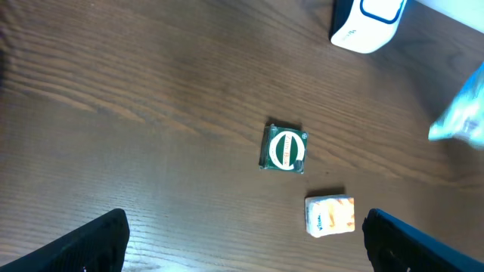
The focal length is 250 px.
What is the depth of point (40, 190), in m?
0.293
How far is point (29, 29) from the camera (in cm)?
29.9
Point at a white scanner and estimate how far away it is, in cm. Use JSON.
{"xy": [365, 18], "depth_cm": 36.1}
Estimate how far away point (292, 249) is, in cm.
38.1
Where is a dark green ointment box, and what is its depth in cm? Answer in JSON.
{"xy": [284, 140], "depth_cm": 36.0}
